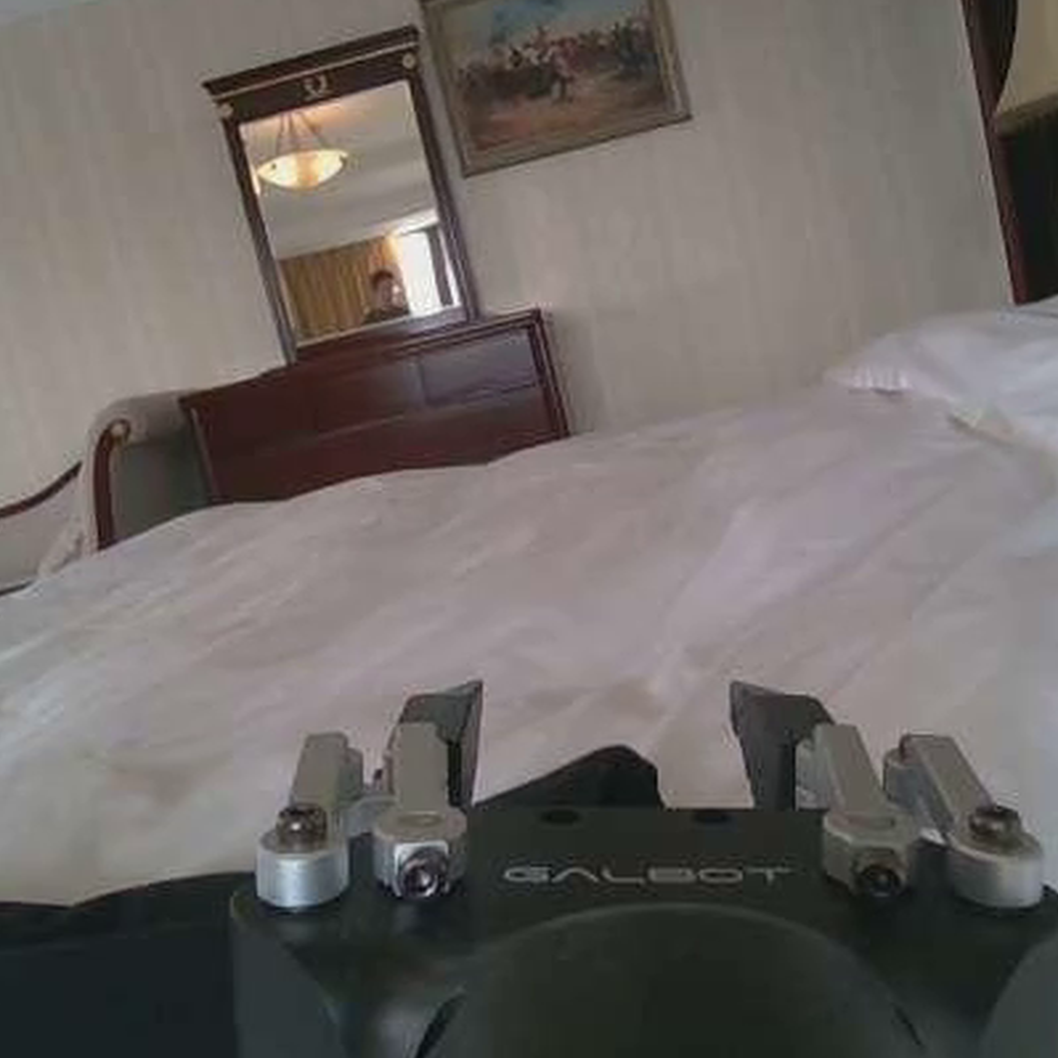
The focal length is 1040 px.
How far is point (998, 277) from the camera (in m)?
3.534
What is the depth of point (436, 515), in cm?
113.7
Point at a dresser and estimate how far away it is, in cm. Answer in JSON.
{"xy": [452, 393], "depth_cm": 320.7}
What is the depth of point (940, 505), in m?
0.678
